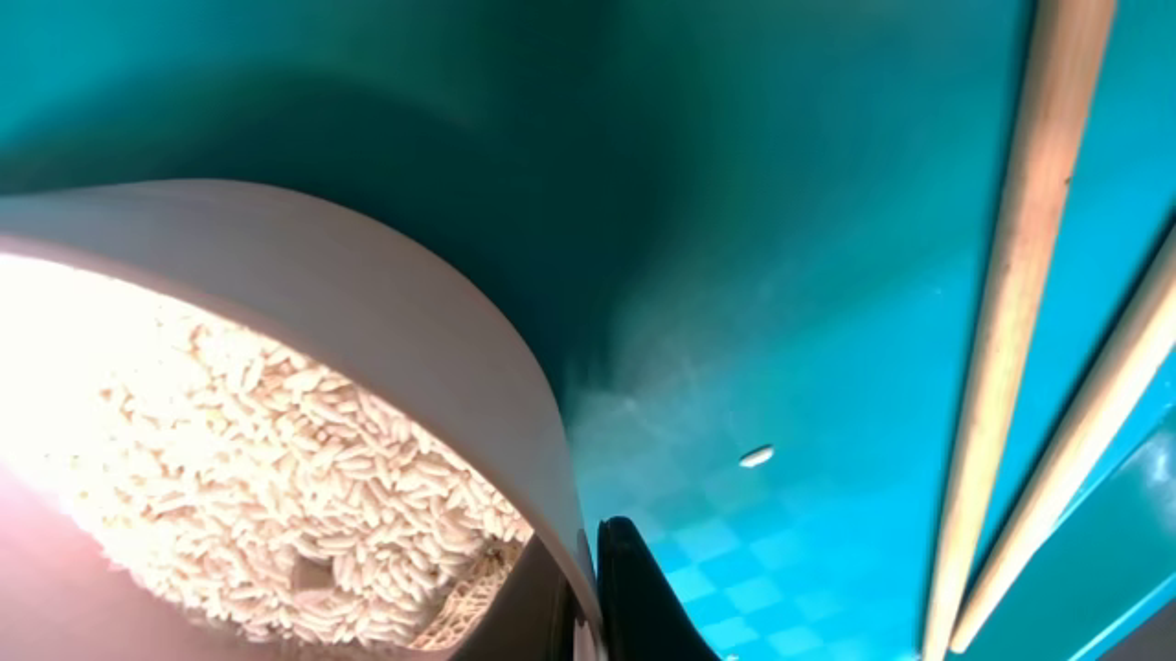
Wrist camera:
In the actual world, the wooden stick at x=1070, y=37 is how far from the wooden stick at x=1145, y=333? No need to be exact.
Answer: 5 centimetres
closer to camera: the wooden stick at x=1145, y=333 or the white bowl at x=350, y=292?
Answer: The white bowl
